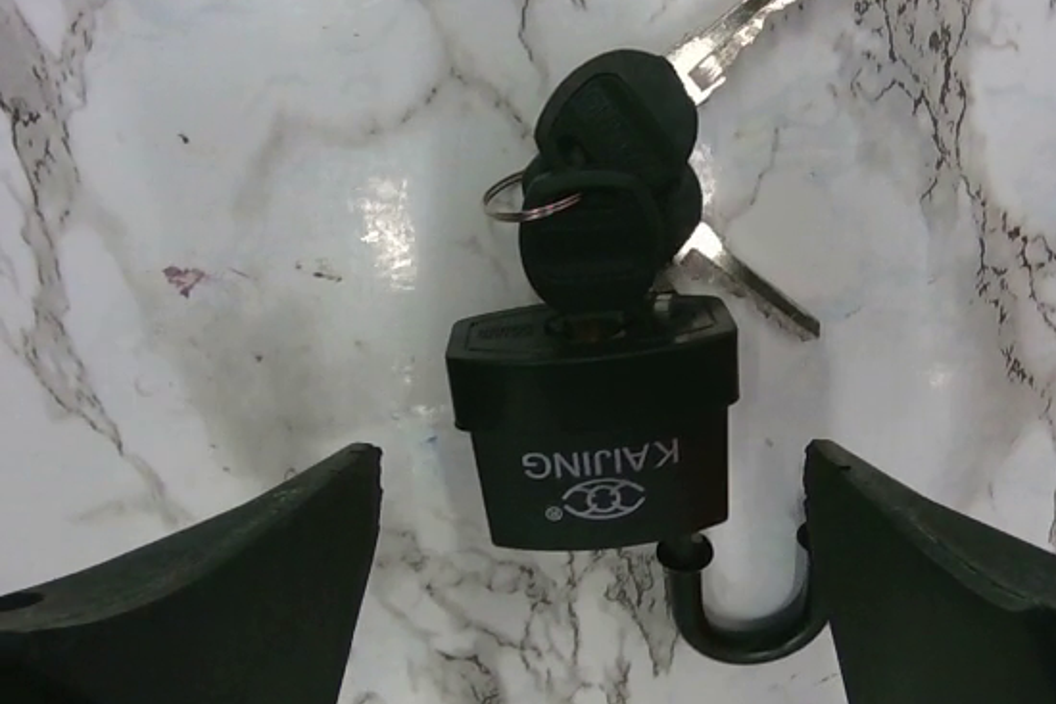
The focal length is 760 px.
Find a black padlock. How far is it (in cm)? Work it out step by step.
Pixel: (596, 417)
Opposite edges: (472, 435), (726, 413)
Apparent size = √((726 − 472)² + (435 − 413)²) = 255 px
Actual size ≈ 5.1 cm
Distance = focal length × actual size ÷ apparent size = 760 × 5.1 ÷ 255 = 15.2 cm
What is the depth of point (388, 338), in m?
0.17
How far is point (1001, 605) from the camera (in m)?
0.07
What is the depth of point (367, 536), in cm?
14.2
